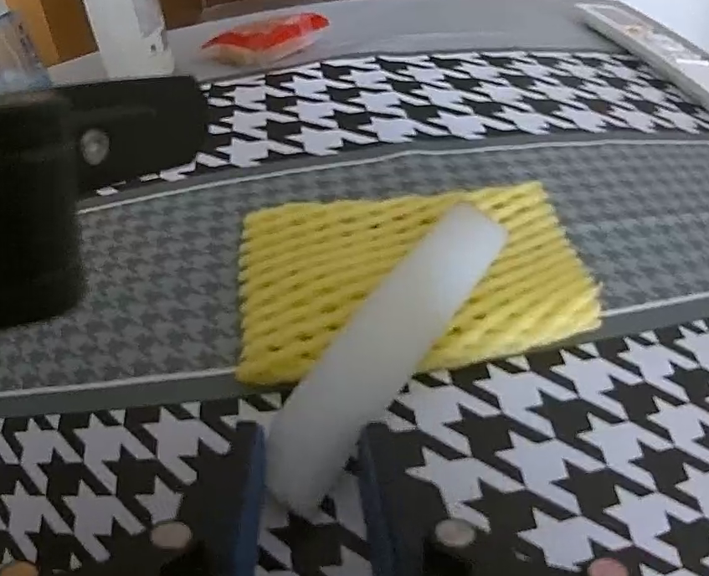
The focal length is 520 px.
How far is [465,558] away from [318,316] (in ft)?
0.298

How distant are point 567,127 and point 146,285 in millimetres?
214

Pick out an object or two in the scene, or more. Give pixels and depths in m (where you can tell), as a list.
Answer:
- yellow foam net (324, 273)
- white foam stick (386, 347): 0.131 m

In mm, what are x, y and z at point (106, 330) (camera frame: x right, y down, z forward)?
(-87, 15, 166)

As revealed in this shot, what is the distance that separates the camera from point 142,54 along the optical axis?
28.6cm

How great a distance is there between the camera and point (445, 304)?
140 millimetres

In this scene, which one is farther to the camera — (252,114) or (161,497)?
(252,114)

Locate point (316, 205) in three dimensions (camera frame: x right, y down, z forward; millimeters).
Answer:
(-13, -30, 183)

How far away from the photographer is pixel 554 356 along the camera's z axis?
0.147 m

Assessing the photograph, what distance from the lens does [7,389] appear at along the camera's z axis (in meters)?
0.149

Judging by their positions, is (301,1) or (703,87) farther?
(301,1)

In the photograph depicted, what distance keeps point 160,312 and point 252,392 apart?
0.050 meters

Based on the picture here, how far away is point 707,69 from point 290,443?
1.175 ft

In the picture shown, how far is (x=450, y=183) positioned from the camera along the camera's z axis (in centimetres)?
20.9

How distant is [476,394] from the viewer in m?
0.140

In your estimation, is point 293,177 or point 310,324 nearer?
point 310,324

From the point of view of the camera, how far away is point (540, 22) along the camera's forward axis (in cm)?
37.0

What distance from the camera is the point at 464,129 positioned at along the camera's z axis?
0.795 ft
